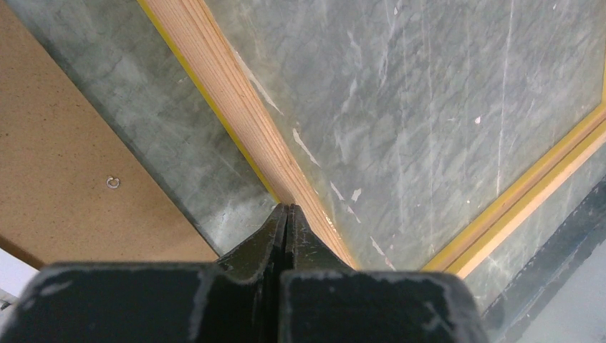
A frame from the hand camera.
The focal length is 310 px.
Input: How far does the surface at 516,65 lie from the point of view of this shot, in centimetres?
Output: ~22.5 centimetres.
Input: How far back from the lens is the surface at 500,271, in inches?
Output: ~12.7 inches.
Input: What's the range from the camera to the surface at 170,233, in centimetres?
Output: ~14.3 centimetres.
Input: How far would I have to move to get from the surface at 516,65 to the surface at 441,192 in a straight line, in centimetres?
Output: ~10.7 centimetres.
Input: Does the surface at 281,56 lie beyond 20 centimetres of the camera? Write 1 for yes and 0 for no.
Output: 0
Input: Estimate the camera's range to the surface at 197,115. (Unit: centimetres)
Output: ~13.6 centimetres.
